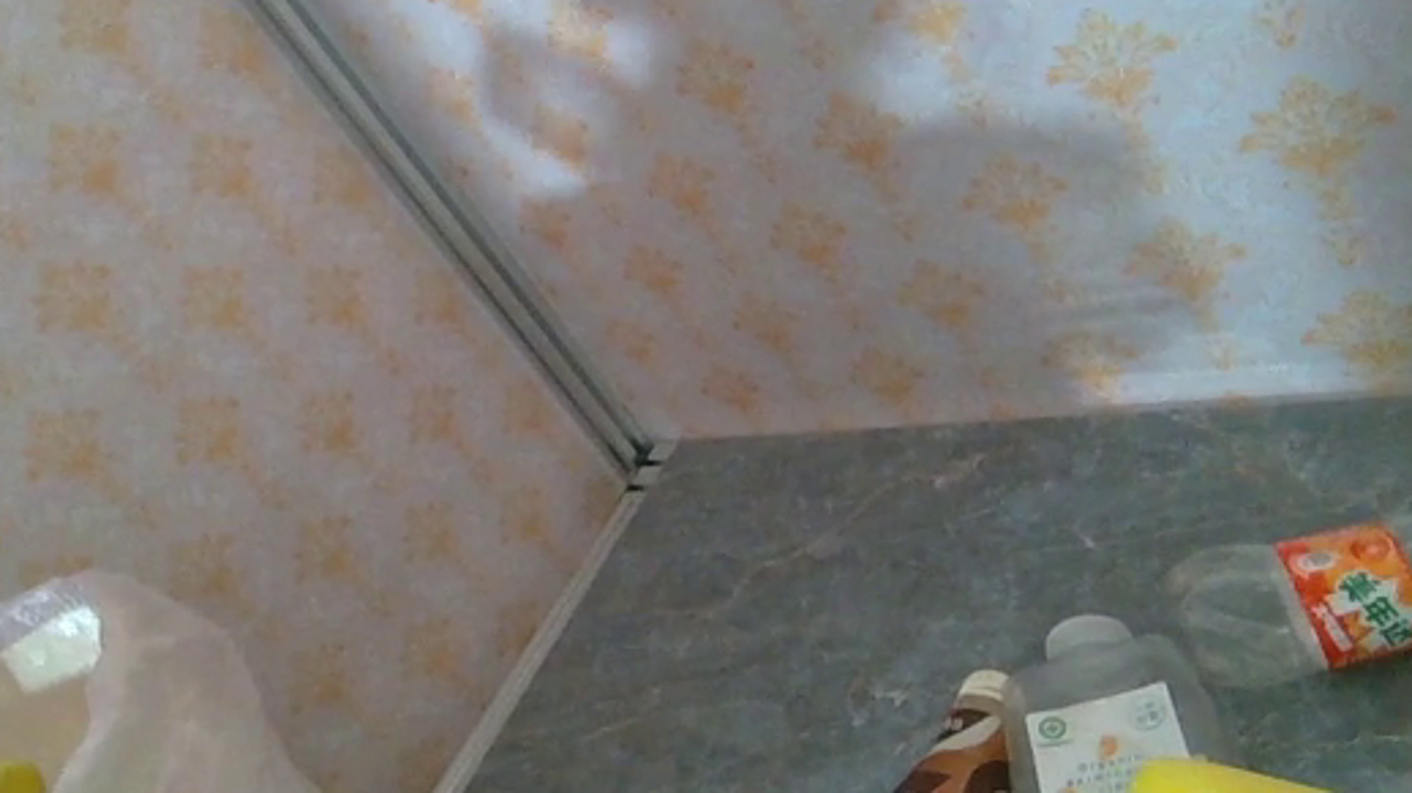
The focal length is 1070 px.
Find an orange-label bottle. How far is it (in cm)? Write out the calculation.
Location: (1353, 579)
Opposite edges: (1336, 532), (1384, 654)
Span in pixels = √((1384 - 1336)² + (654 - 532)²) = 131 px
Actual span ≈ 5.1 cm
Depth = focal length · actual span / span in pixels = 1070 · 5.1 / 131 = 41.7 cm
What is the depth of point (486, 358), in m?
0.899
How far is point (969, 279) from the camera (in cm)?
65.1
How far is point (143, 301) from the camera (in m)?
0.713
